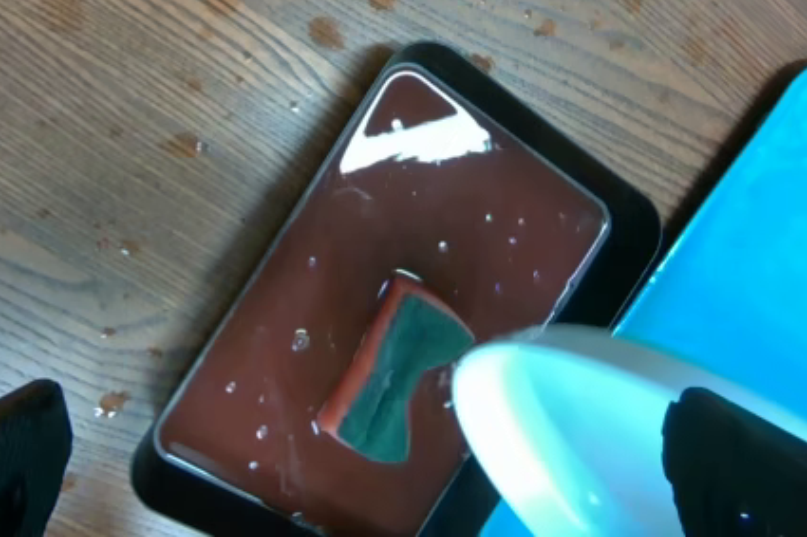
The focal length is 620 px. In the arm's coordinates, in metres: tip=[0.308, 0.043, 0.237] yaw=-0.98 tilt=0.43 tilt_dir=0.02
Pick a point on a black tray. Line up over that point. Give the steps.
Black tray: pixel (187, 425)
Spot straight below the gripper: (257, 214)
Error right in the picture ≈ -0.038 m
Error up in the picture ≈ -0.114 m
Picture right, in the arm's axes = (cos(yaw), sin(yaw)) = (cos(-0.98), sin(-0.98)) = (0.557, -0.830)
Picture up, in the arm's axes = (-sin(yaw), cos(yaw)) = (0.830, 0.557)
Move = error right * picture right + error up * picture up = -0.038 * (0.557, -0.830) + (-0.114) * (0.830, 0.557) = (-0.116, -0.032) m
Target = tip + move = (0.308, 0.043) + (-0.116, -0.032) = (0.192, 0.011) m
Length of the move = sqrt((-0.116)^2 + (-0.032)^2) = 0.120 m
Lined up before moving (within 0.02 m)? 0.120 >= 0.02, so no
